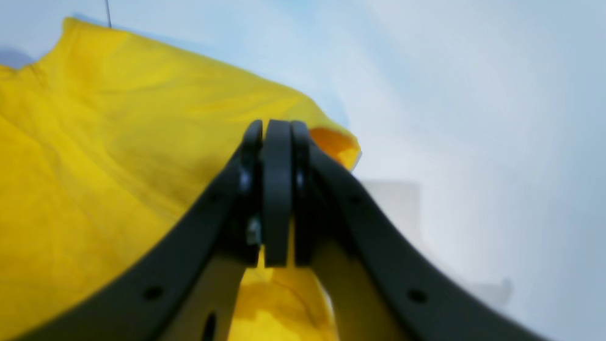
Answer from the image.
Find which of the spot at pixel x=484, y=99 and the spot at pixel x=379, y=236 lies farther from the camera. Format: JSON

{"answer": "spot at pixel x=484, y=99"}

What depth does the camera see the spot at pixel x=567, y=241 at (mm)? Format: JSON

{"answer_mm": 206}

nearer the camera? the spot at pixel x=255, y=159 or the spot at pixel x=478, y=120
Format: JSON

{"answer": "spot at pixel x=255, y=159"}

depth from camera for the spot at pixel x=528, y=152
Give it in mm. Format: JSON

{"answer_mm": 204}

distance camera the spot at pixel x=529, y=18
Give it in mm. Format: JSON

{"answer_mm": 199}

